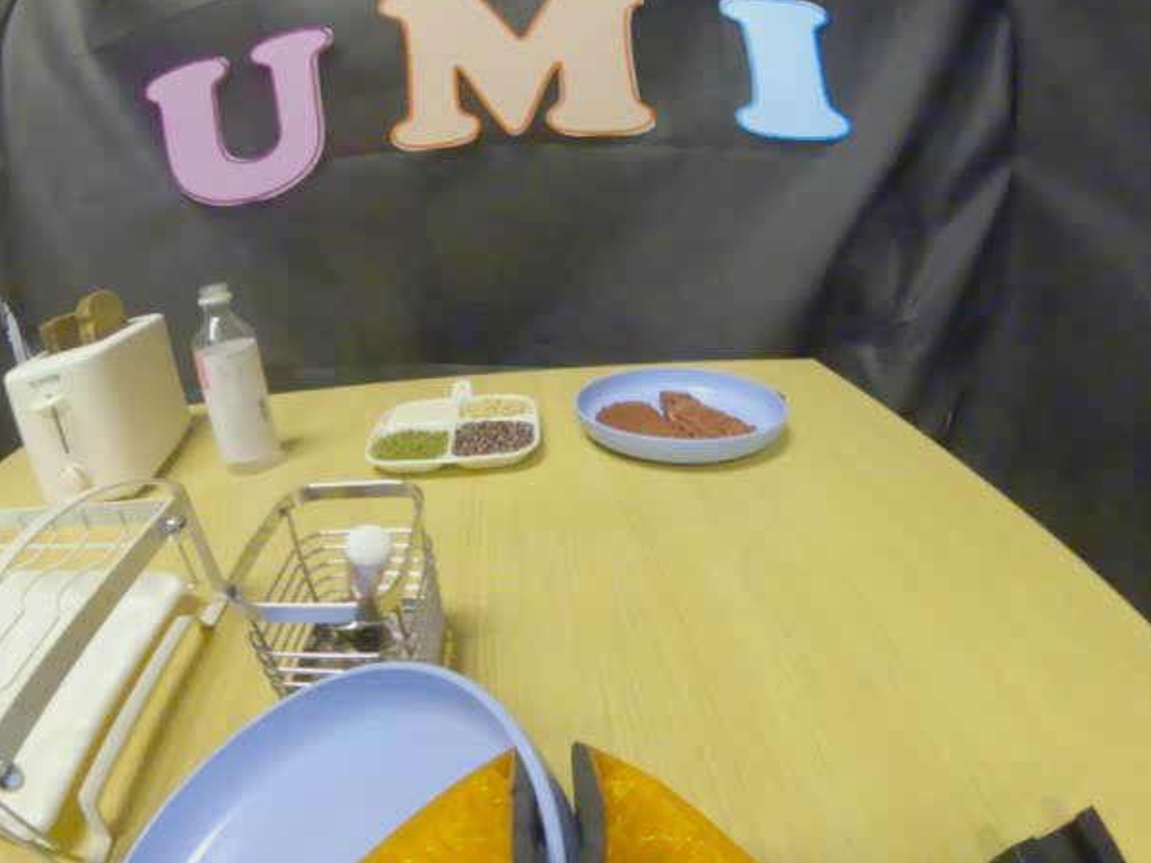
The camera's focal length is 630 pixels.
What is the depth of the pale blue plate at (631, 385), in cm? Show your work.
True size ≈ 20.6 cm
Edge pixels: (579, 416), (786, 416)
Size in pixels = 786 - 579 = 207 px
Depth = focal length × true size / size in pixels = 630 × 20.6 / 207 = 62.7 cm
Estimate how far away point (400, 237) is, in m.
0.755
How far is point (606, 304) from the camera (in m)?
0.820
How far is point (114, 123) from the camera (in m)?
0.586
